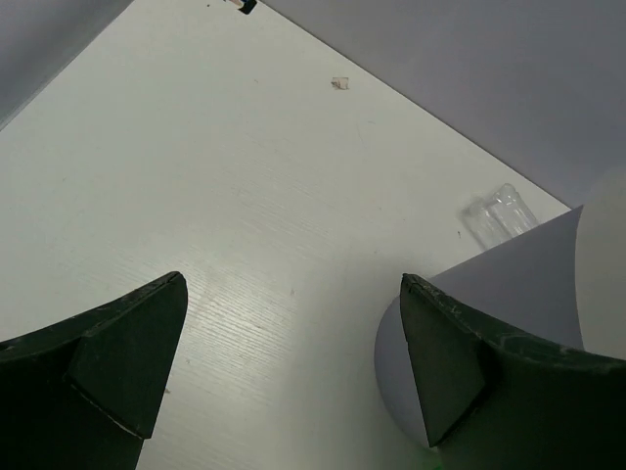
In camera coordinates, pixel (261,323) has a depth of 38.7 cm.
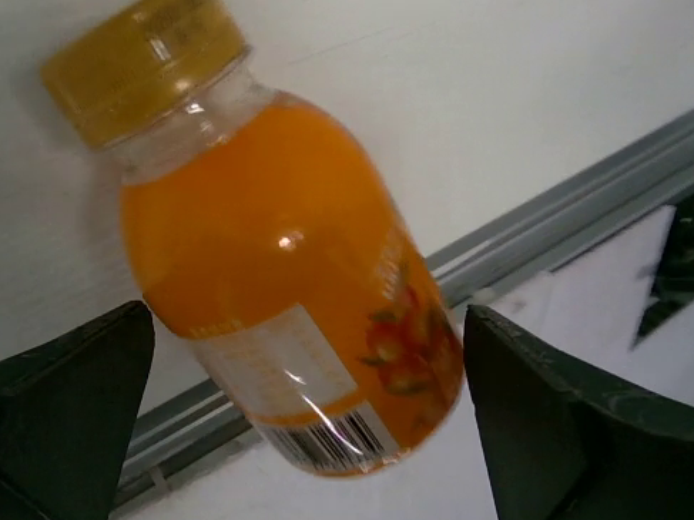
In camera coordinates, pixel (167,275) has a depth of 11.3 cm.
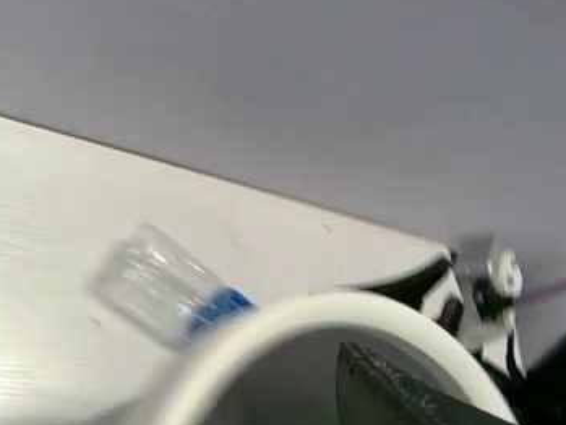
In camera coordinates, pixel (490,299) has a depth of 42.2 cm.
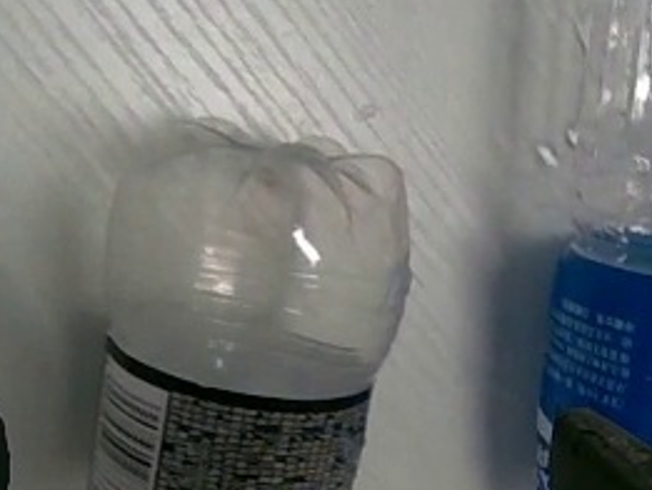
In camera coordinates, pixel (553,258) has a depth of 26.6 cm.
